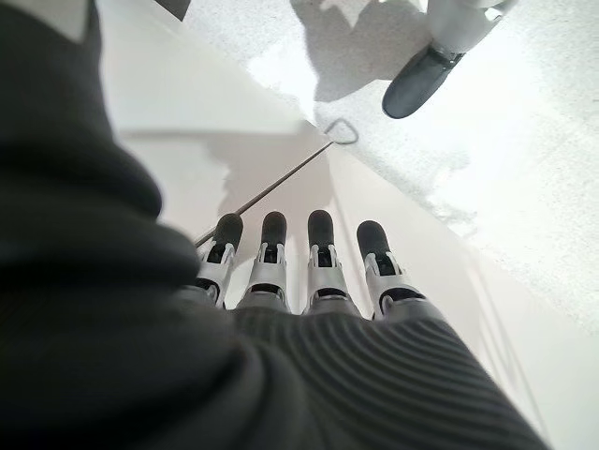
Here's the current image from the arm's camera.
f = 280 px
<question>So how far away from us is point (533, 181) in this picture? Roughly is fine. Spell it out.</question>
<answer>nineteen inches</answer>
<question>Can you tell how far point (551, 230) is from the camera? Roughly is fine. Spell it out.</question>
<answer>twenty inches</answer>
<question>Find the distance between point (585, 108) and the camera. Roughly is fine. Spell it out.</question>
<answer>seventeen inches</answer>
<question>Report the depth value at point (472, 82). Roughly is fine. Spell it out.</question>
<answer>eighteen inches</answer>
<question>Compute the depth of point (297, 106) in camera coordinates. Roughly is fine. Spell it out.</question>
<answer>twenty-one inches</answer>
